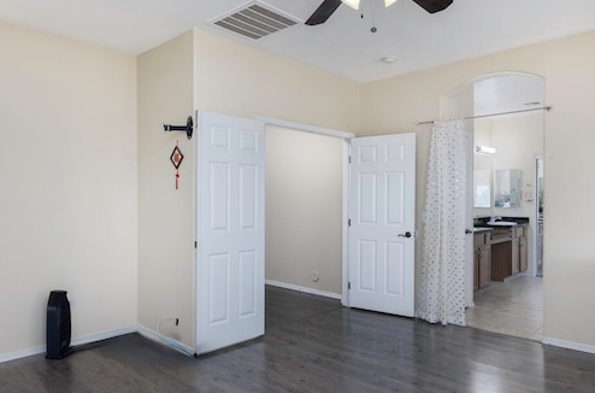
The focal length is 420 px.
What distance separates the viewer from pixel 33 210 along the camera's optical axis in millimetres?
3535

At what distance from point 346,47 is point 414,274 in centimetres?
266

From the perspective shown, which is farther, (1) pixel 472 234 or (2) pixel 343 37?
(1) pixel 472 234

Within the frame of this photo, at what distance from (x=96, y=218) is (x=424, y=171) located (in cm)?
362

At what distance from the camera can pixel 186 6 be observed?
3.24 metres

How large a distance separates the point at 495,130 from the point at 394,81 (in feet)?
13.5

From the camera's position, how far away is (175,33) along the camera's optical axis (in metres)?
3.75

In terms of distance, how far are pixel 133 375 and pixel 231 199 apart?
1.67 metres

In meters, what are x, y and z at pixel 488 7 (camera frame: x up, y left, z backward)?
(1.48, -1.49, -3.45)

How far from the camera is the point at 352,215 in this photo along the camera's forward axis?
5384 mm

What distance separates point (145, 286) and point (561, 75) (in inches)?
178

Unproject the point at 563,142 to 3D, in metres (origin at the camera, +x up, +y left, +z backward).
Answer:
(0.50, -2.45, -4.15)

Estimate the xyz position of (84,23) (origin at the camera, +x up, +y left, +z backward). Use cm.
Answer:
(148, 182, -346)

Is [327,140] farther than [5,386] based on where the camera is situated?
Yes

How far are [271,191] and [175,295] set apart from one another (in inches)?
119

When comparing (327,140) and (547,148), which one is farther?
(327,140)

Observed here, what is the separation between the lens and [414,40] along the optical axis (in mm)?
4088

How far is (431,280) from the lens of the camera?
4848 mm

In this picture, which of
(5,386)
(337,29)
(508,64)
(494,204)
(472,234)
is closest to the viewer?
(5,386)

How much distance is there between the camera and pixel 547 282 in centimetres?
423

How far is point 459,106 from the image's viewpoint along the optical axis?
5.36 m

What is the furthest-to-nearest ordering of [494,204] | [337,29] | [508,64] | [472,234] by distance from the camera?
[494,204], [472,234], [508,64], [337,29]

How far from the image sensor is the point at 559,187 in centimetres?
416
